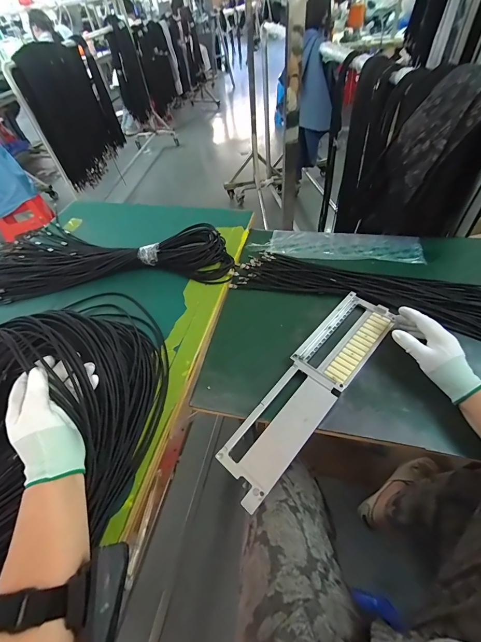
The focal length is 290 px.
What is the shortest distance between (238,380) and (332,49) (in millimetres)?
1223

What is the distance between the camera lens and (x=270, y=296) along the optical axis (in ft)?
2.030

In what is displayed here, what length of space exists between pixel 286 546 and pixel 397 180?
2.429 feet

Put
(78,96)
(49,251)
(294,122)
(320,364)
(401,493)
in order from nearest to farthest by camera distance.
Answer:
1. (320,364)
2. (401,493)
3. (49,251)
4. (294,122)
5. (78,96)

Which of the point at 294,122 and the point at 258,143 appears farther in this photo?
the point at 258,143

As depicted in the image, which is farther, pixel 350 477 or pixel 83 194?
pixel 83 194

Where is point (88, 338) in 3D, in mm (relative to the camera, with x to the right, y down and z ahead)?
(-205, 23, 396)

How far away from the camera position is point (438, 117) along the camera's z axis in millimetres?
568

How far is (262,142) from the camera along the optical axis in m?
2.037

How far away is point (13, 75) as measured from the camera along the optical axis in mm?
1675

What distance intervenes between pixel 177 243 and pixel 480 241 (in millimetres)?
683

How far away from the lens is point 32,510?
0.288m

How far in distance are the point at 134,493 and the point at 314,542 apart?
0.309 metres

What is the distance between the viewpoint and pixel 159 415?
0.457 m

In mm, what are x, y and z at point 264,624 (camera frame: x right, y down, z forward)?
(33, 421, 408)

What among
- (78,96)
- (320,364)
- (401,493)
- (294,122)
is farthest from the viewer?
(78,96)

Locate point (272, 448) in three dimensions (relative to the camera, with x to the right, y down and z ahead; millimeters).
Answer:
(48, 188, 435)

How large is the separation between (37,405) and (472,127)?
31.11 inches

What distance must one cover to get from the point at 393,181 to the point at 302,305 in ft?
1.196

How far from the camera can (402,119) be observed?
786mm

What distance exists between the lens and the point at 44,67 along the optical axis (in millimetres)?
1780

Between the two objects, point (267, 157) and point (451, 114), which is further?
point (267, 157)

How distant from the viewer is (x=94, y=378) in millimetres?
378
